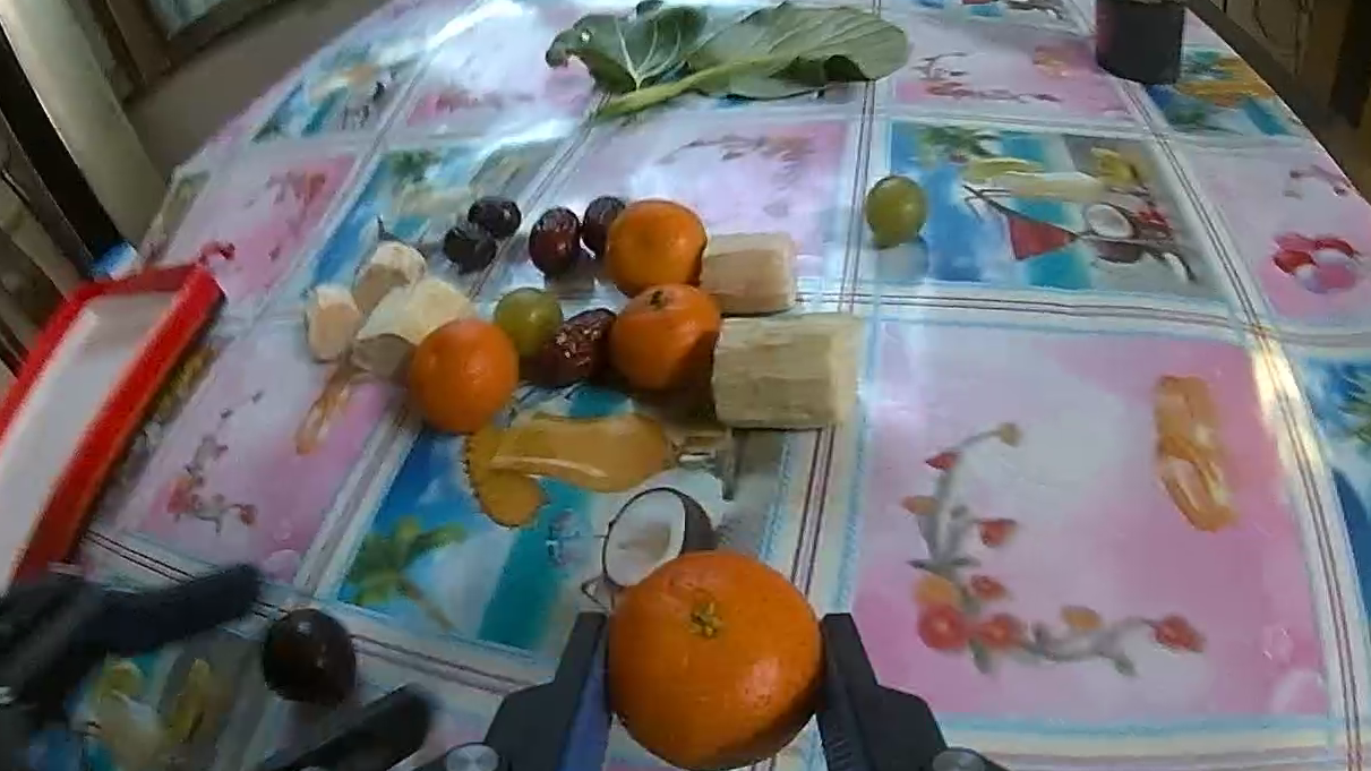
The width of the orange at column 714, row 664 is 3.4 cm.
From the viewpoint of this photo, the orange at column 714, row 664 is 10.1 cm away.
